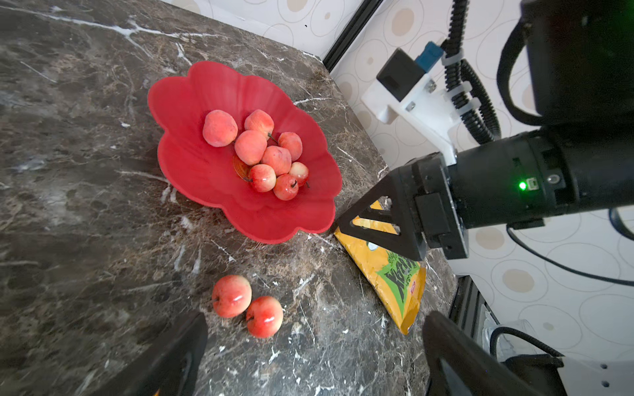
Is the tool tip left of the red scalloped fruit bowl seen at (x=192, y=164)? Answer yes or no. no
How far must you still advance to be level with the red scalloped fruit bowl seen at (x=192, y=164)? 176 mm
